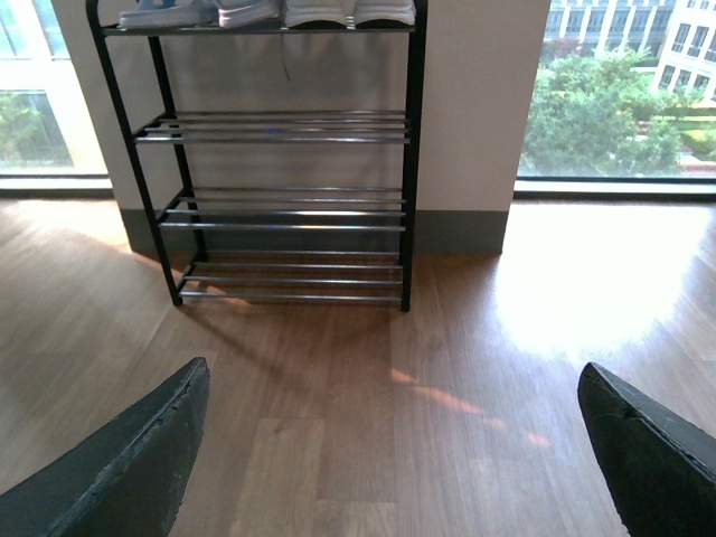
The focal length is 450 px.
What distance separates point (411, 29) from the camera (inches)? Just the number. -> 25.8
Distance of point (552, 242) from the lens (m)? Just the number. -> 1.137
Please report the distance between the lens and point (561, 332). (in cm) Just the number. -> 86.7
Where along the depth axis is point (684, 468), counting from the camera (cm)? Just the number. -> 7.0
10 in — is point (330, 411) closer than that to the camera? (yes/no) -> No
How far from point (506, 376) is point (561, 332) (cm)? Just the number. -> 18.0
